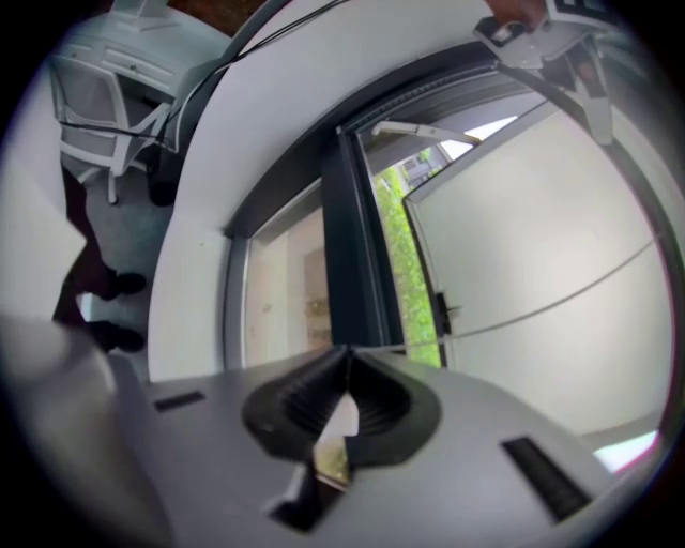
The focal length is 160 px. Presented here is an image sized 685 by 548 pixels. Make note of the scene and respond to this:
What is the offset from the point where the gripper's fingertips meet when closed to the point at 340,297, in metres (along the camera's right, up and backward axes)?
(0.000, 0.016, -0.112)

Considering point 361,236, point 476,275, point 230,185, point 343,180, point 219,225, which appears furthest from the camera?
point 219,225

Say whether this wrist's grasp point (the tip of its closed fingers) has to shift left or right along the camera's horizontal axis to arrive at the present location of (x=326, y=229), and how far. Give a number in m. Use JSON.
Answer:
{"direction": "left", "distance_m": 0.026}

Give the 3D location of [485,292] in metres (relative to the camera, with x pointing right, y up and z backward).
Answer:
(0.350, -0.057, -0.329)

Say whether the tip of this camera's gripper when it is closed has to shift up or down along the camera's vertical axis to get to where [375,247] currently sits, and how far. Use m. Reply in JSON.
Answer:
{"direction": "up", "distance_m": 0.083}

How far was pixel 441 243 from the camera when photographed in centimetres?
44.2

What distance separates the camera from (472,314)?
0.35 meters

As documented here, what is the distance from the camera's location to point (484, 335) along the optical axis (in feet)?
1.03

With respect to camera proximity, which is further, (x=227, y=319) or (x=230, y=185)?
(x=227, y=319)

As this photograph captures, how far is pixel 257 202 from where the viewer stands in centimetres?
51.5

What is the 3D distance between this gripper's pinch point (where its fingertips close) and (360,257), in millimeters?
119

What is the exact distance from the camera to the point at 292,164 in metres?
0.40

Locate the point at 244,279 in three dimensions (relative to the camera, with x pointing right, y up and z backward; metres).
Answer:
(-0.458, -0.044, -0.656)

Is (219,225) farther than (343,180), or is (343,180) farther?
(219,225)

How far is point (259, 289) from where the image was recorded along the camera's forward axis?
71.5 centimetres

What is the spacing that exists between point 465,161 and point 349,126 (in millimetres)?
343

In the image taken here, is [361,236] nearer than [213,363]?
Yes

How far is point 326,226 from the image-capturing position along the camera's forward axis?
0.27 m

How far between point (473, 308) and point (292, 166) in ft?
2.06

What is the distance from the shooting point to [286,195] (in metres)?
0.50

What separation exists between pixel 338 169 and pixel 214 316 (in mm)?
707

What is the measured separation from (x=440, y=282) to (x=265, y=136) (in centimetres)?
63.2

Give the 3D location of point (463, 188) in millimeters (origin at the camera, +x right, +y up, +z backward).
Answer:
(350, 242, -386)

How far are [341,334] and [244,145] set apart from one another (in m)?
0.53

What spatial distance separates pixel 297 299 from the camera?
712mm

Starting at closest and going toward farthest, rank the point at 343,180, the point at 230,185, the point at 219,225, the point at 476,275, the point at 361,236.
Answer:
1. the point at 361,236
2. the point at 343,180
3. the point at 476,275
4. the point at 230,185
5. the point at 219,225

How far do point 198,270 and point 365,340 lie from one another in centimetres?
74.2
